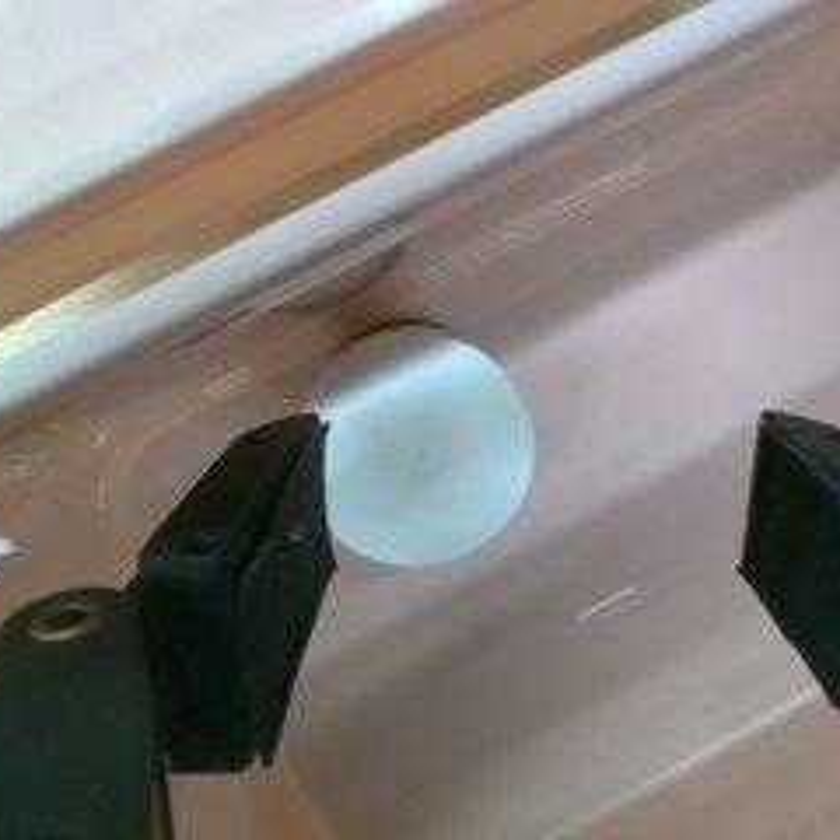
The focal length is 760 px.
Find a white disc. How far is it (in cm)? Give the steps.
Position in the image: (421, 442)
Endpoints: (402, 327), (447, 561)
Size in pixels = √((447 - 402)² + (561 - 327)²) = 238 px
True size ≈ 4.0 cm
Distance from the camera = focal length × true size / size in pixels = 760 × 4.0 / 238 = 12.8 cm
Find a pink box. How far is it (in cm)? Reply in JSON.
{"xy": [705, 316], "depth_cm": 18.7}
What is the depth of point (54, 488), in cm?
17.3
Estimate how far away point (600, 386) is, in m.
0.186
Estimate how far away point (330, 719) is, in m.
0.190
